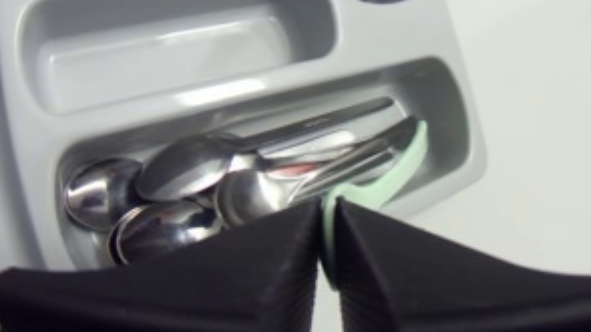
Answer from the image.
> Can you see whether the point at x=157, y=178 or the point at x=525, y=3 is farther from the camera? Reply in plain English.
Seen from the camera, of the point at x=157, y=178 and the point at x=525, y=3 the further one is the point at x=525, y=3.
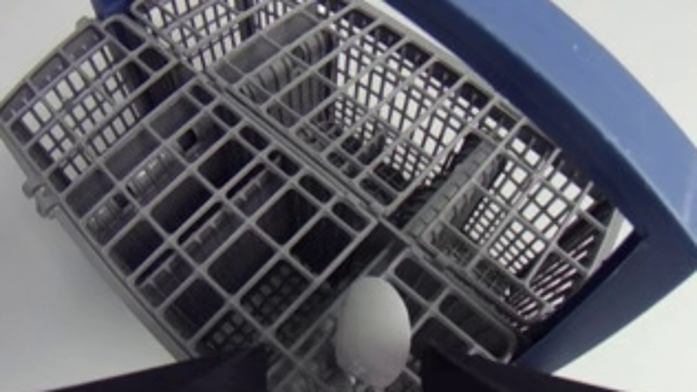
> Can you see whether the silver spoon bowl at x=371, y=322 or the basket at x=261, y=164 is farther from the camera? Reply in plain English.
Seen from the camera, of the silver spoon bowl at x=371, y=322 and the basket at x=261, y=164 the further one is the basket.
